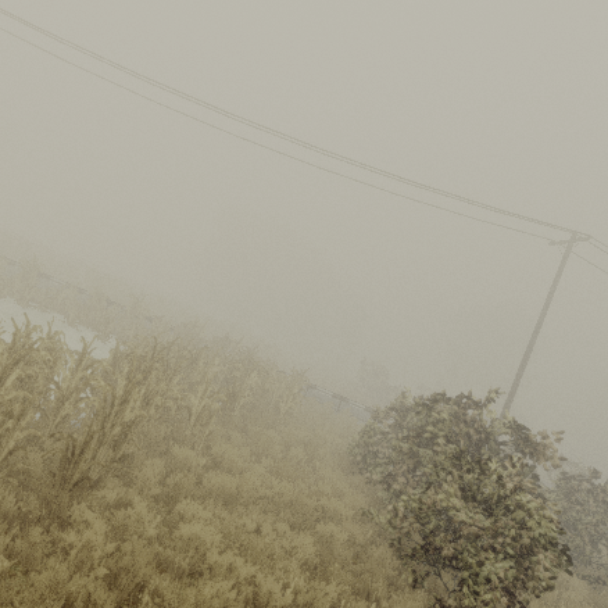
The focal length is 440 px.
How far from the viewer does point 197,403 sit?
10233 millimetres

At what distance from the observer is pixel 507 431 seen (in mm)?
10536

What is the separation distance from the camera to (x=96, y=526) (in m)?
5.07

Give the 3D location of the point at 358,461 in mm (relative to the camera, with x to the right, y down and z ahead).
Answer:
(1540, 4552, 13804)

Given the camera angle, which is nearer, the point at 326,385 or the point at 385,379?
the point at 326,385

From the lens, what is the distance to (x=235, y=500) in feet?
27.4

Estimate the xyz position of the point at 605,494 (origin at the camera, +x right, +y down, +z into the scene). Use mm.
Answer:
(8455, 5290, 13912)

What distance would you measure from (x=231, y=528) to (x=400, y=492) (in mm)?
4742

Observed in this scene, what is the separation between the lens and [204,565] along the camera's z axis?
5.78m

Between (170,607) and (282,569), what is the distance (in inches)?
88.7

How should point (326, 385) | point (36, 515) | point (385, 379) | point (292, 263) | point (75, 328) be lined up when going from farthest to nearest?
point (292, 263) → point (385, 379) → point (326, 385) → point (75, 328) → point (36, 515)

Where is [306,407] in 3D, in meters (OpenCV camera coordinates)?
(0.00, 4.92, 22.36)

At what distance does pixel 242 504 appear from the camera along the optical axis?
843 cm

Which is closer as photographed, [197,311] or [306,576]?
[306,576]

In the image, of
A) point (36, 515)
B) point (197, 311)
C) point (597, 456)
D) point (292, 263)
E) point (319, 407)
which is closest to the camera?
point (36, 515)

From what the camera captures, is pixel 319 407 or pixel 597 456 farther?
pixel 597 456

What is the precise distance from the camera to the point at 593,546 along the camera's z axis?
14.5 m

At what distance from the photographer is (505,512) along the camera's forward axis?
790cm
